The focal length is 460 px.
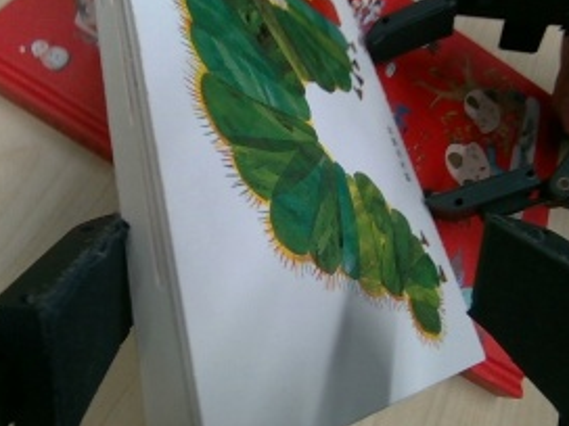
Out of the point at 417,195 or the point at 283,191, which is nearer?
the point at 283,191

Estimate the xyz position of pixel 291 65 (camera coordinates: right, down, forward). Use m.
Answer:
(0.002, -0.048, 0.148)

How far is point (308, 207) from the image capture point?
0.121 m

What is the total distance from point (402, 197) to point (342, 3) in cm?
10.9

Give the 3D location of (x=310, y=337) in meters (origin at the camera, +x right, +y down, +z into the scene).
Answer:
(0.006, 0.028, 0.103)

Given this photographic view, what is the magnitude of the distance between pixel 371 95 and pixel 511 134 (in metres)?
0.094

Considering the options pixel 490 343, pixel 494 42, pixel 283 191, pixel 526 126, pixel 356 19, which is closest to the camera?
pixel 283 191

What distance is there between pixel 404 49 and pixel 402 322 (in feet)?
0.439

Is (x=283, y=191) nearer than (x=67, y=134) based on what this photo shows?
Yes

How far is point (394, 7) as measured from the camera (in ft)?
0.799

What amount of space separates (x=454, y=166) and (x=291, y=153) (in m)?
0.118

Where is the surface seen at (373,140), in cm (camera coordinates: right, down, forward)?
(3.4, -2.7, 17.4)

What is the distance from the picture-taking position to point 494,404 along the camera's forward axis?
0.187 metres

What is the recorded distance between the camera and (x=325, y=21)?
19.0cm

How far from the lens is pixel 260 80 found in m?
0.129

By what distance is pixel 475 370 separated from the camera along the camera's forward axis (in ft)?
0.584

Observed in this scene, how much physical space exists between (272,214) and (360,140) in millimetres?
68

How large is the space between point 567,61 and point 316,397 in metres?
0.207

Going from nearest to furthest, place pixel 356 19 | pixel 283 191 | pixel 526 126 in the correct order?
pixel 283 191
pixel 356 19
pixel 526 126

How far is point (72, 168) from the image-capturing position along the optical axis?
0.524 ft

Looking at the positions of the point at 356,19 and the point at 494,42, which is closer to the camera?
the point at 356,19

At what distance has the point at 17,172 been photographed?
153 millimetres

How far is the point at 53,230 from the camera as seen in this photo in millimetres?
150
